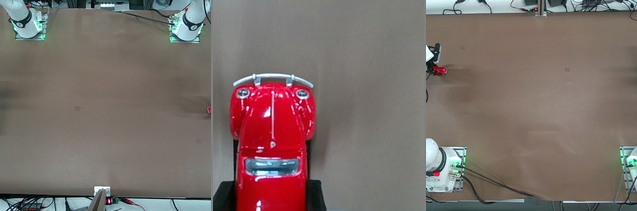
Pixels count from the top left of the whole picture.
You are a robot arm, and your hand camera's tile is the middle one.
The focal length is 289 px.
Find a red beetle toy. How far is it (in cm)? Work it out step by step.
Position in the image: (271, 171)
Opposite edges: (236, 168), (308, 168)
Size in pixels = 308 - 236 = 72 px
Physical size ≈ 3.4 cm
Distance = focal length · physical size / size in pixels = 289 · 3.4 / 72 = 13.6 cm
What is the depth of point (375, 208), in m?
0.180
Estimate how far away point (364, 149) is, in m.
0.173
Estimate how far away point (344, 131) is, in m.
0.170
